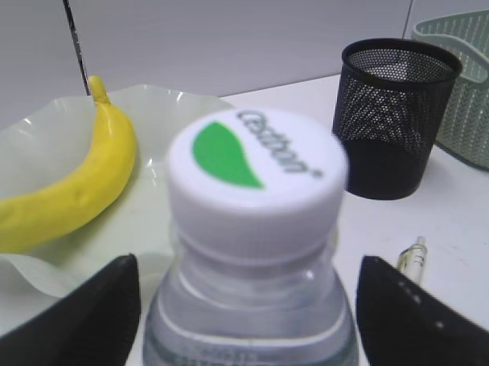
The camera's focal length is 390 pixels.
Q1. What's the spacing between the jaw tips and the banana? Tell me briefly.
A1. About 16.2 centimetres from the banana.

